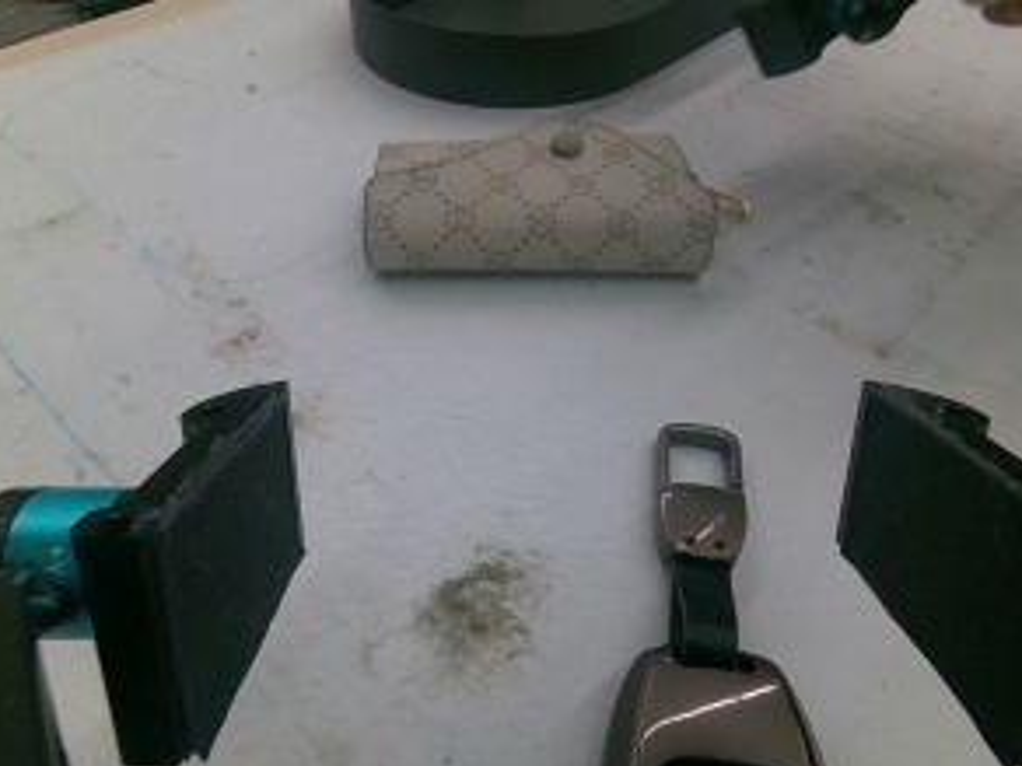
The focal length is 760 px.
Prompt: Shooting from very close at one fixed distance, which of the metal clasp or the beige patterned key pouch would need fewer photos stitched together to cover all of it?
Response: The metal clasp

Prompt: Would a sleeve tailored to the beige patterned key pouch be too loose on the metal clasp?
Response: Yes

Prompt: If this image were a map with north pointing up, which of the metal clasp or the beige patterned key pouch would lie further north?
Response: The beige patterned key pouch

